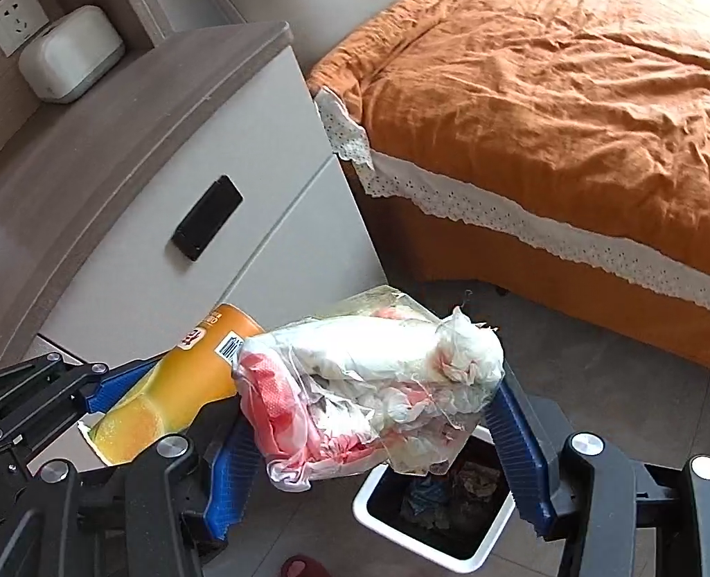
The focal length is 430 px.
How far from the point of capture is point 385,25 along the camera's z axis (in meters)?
0.65

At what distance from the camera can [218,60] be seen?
314 millimetres

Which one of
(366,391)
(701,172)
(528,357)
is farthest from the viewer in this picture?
(528,357)

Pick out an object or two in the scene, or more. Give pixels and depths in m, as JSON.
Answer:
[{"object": "white trash bin", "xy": [437, 505], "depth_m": 0.734}, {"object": "nightstand", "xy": [160, 165], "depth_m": 0.275}, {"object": "white box", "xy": [70, 55], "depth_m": 0.359}]

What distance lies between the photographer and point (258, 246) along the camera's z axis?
424 millimetres

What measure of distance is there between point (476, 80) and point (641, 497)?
675mm

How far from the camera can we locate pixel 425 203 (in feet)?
2.22

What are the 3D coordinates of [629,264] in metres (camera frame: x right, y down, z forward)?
(0.406, -0.030, 0.537)

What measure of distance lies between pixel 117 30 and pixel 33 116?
199 millimetres

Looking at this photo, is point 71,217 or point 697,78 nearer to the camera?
point 71,217

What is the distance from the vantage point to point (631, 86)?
0.53 meters

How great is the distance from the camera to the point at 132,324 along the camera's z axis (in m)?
0.32

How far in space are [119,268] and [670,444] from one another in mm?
1000

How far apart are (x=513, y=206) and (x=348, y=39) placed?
1.277 feet

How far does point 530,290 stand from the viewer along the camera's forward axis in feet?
2.55

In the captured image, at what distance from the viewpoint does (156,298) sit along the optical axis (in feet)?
1.10

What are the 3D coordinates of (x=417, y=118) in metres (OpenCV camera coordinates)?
(0.094, -0.261, 0.613)

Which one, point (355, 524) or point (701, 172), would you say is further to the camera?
point (355, 524)
